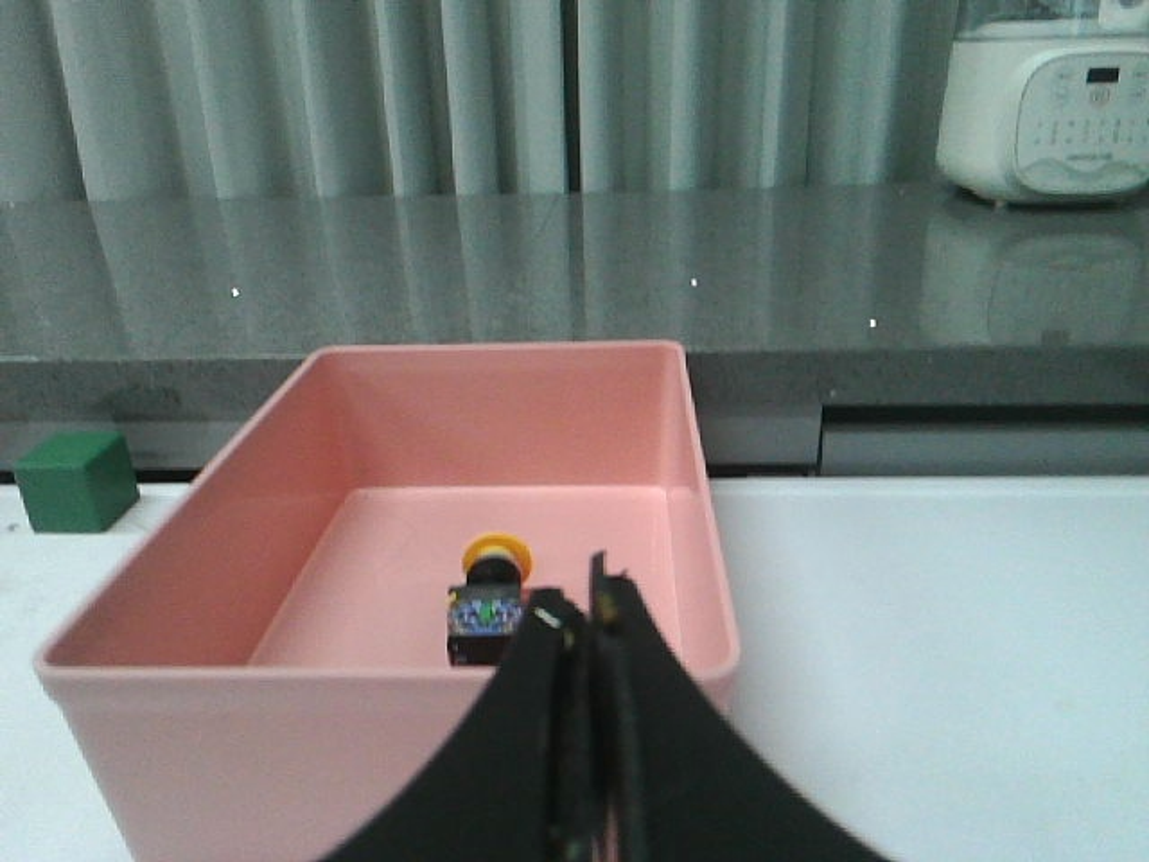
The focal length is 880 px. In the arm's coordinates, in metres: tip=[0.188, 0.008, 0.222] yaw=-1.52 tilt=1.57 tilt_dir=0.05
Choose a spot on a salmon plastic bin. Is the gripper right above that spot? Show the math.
Salmon plastic bin: at (257, 683)
Spot straight below the gripper: below the picture
Gap right in the picture ≈ -0.115 m
Gap up in the picture ≈ 0.146 m
Picture right, in the arm's axes = (cos(yaw), sin(yaw)) = (cos(-1.52), sin(-1.52)) = (0.051, -0.999)
Picture up, in the arm's axes = (-sin(yaw), cos(yaw)) = (0.999, 0.051)
Move = gap right × picture right + gap up × picture up = -0.115 × (0.051, -0.999) + 0.146 × (0.999, 0.051) = (0.140, 0.122) m
Goal = tip + move = (0.188, 0.008) + (0.140, 0.122) = (0.328, 0.130) m
Length of the move = √(0.140² + 0.122²) = 0.186 m
Lined up (within 0.02 m)? 0.186 ≥ 0.02, so no
